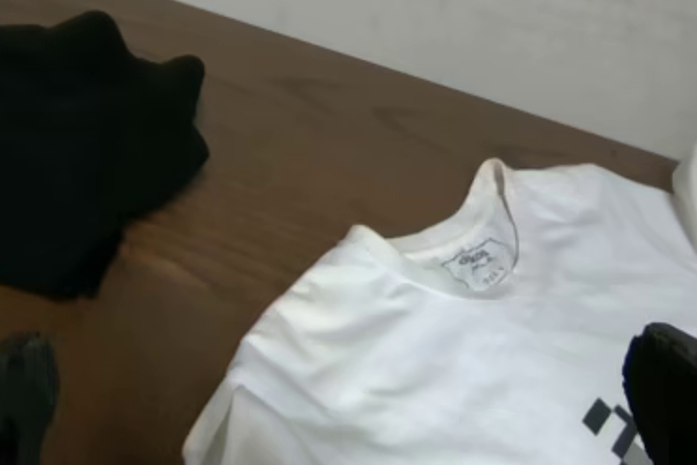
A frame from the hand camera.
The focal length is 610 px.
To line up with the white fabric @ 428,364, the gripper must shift right.
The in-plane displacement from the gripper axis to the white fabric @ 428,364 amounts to 4.2cm right and 16.1cm down.
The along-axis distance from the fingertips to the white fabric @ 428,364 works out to 15.4cm.
